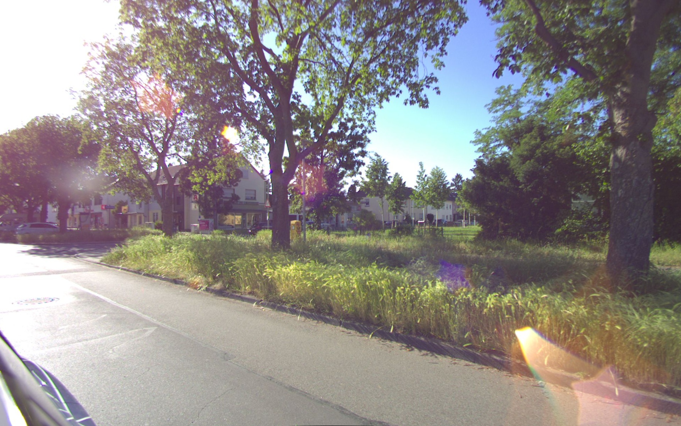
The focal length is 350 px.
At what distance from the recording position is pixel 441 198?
3944cm

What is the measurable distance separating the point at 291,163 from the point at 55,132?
26447 mm

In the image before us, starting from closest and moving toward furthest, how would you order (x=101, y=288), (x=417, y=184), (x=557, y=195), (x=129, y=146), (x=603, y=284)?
(x=603, y=284), (x=101, y=288), (x=557, y=195), (x=129, y=146), (x=417, y=184)

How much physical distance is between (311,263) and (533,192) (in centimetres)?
1162

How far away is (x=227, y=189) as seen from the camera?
42.5m

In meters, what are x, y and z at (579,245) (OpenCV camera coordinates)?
(9.08, 1.23, 13.15)

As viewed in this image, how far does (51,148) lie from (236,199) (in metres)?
18.0

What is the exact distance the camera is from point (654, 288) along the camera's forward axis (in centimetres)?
496

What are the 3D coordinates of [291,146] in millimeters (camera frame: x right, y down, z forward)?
(-1334, -1919, 10703)

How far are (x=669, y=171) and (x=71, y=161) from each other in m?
35.4

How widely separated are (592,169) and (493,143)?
16866 millimetres

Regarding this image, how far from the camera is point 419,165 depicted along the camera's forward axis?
2467 cm

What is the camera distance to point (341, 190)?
81.8 ft

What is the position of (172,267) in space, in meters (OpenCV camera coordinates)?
(-4.19, 1.39, 9.11)

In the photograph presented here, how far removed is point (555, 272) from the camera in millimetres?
6042

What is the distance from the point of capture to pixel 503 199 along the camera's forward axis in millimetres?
15744

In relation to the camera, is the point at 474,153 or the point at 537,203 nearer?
the point at 537,203

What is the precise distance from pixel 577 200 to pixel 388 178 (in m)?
17.8

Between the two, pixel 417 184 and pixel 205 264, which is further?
pixel 417 184

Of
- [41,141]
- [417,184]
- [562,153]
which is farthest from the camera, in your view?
[41,141]

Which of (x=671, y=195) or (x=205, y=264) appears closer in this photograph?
(x=205, y=264)

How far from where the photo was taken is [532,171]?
14.1m

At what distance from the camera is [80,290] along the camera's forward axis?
818cm
